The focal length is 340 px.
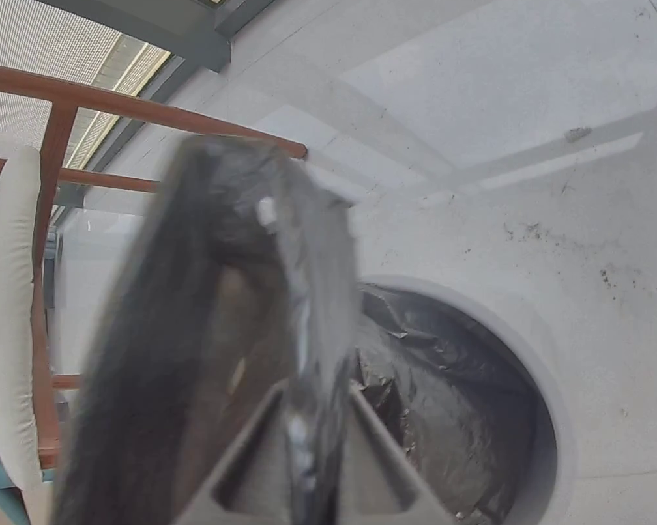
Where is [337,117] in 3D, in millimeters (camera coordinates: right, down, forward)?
(17, -243, 533)

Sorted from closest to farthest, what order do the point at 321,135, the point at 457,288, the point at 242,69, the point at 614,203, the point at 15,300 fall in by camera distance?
the point at 15,300, the point at 614,203, the point at 457,288, the point at 321,135, the point at 242,69

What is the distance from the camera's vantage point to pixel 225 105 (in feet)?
2.431

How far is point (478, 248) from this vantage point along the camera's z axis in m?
0.400

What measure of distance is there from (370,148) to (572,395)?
0.427 meters

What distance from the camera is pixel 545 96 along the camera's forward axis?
13.27 inches

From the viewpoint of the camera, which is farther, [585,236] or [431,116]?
[431,116]

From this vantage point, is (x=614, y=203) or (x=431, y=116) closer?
(x=614, y=203)

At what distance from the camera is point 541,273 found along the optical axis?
0.354 metres

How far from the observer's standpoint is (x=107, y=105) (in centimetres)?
31.0

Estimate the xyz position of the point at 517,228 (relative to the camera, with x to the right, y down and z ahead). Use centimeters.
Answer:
(22.6, -3.5, 37.1)

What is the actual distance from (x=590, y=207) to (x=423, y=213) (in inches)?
8.21

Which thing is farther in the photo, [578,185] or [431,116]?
[431,116]

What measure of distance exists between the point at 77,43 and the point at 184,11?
0.373 m

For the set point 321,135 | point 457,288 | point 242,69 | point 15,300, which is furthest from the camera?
point 242,69

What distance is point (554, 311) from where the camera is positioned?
1.133 feet

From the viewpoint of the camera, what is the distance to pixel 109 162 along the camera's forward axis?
1302 millimetres

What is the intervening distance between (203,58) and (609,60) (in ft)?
2.728

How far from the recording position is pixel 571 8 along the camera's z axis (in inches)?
11.73

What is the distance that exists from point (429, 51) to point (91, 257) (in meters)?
1.691

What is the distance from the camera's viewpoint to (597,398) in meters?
0.311

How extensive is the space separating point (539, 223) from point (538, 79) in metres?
0.182

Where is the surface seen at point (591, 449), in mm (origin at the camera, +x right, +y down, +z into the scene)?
(300, 224, 309)
